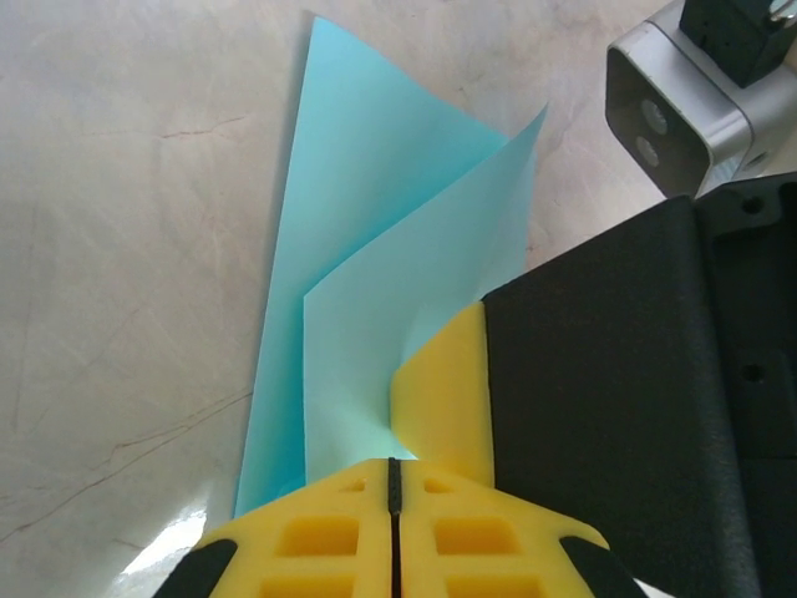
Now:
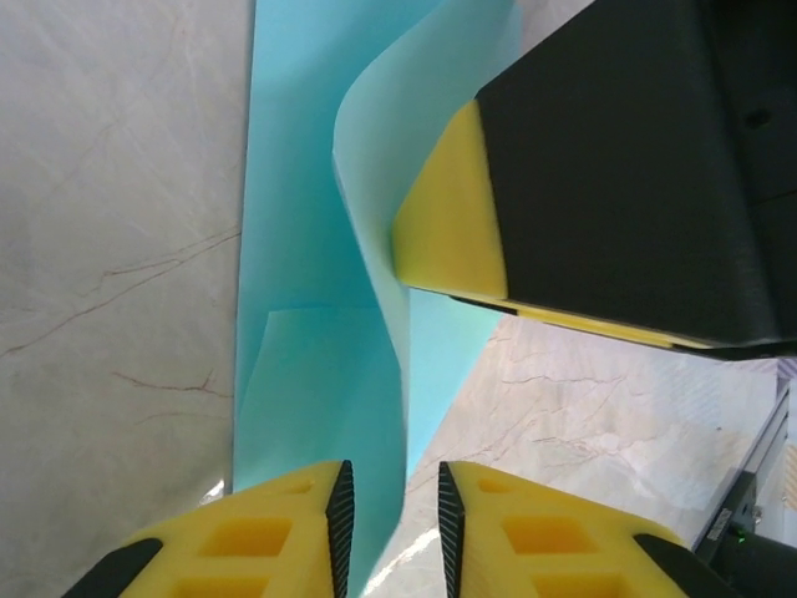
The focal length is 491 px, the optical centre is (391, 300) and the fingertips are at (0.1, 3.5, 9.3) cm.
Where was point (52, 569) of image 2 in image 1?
out of view
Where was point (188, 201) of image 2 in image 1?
[202, 370]
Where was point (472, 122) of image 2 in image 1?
[476, 323]
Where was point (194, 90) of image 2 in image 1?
[217, 267]
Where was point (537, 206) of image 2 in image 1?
[530, 424]
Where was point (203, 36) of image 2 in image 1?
[230, 219]
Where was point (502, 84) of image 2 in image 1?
[509, 293]
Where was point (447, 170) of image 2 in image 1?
[450, 362]
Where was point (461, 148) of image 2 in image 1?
[463, 346]
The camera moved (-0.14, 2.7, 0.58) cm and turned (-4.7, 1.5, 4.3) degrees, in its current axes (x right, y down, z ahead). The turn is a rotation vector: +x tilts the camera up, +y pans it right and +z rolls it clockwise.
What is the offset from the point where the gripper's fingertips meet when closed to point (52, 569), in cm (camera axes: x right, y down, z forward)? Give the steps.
In image 1: out of view, so can't triangulate
Depth ≈ 7.9 cm
Right of the camera = (x - centre x) × depth / focal length = (52 - 391) × 7.9 / 491 = -5.5 cm
Down from the camera = (y - centre y) × depth / focal length = (569 - 300) × 7.9 / 491 = 4.3 cm
Offset = (right, down, depth) - fingertips = (-5.5, 4.3, 7.9) - (0.1, 3.5, 9.3) = (-5.6, 0.8, -1.4) cm
Between the fingers? no
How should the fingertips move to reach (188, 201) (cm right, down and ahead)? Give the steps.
In image 1: (202, 370)
Lens distortion: small
Corrected for the turn = (202, 370) rotated by (4.7, -1.5, -4.3) degrees = (193, 344)
Shift in y = 344 - 201 = 143 px
Pixels from centre = 344 - 300 = 44 px
Depth = (focal length × move down - pixels from centre × move ahead) / shift = (491 × 2.7 - 44 × 0.58) / 143 = (1325.7 - 25.52) / 143 = 1300.18 / 143 = 9.1 cm
Right of the camera = (x - centre x) × depth / focal length = (188 - 391) × 9.1 / 491 = -3.8 cm
Down from the camera = (y - centre y) × depth / focal length = (201 - 300) × 9.1 / 491 = -1.8 cm
Offset = (right, down, depth) - fingertips = (-3.8, -1.8, 9.1) - (0.1, 3.5, 9.3) = (-3.9, -5.3, -0.2) cm
Between the fingers? no
